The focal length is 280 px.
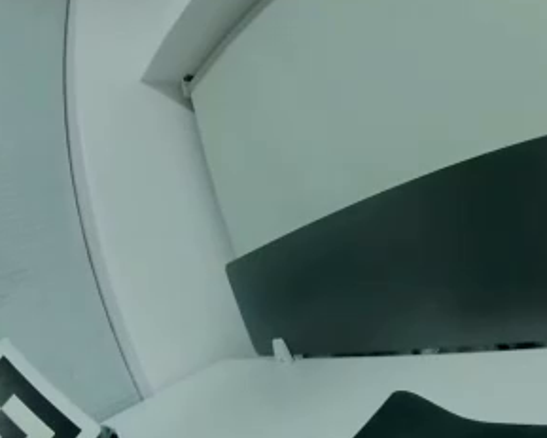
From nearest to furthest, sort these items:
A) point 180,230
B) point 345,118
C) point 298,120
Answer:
point 345,118, point 298,120, point 180,230

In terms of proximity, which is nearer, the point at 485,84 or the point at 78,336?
the point at 485,84

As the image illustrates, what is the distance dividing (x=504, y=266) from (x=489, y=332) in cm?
9.2

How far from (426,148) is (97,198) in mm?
853

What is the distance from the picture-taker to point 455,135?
48.5 centimetres

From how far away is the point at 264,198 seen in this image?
0.857 m

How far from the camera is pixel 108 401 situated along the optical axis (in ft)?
2.067

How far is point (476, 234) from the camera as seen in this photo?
0.301 meters

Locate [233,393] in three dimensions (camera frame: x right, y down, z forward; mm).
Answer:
(-90, 329, 489)

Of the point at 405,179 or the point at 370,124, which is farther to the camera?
the point at 370,124

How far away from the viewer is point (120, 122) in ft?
3.145

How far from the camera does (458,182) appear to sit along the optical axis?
31.7cm

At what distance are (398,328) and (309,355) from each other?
224 mm

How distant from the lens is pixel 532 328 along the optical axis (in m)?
0.243

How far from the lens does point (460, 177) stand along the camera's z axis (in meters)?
0.315

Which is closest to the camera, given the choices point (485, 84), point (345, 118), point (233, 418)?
point (233, 418)

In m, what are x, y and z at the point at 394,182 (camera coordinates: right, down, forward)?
(0.243, -0.084, 0.574)

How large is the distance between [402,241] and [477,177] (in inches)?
5.14

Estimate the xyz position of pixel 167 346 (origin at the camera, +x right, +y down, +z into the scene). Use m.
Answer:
(-0.324, 0.350, 0.776)

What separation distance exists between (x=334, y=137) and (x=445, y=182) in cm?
38.2

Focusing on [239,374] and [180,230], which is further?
[180,230]

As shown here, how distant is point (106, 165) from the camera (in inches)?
34.64

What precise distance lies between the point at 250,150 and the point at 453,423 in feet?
2.735
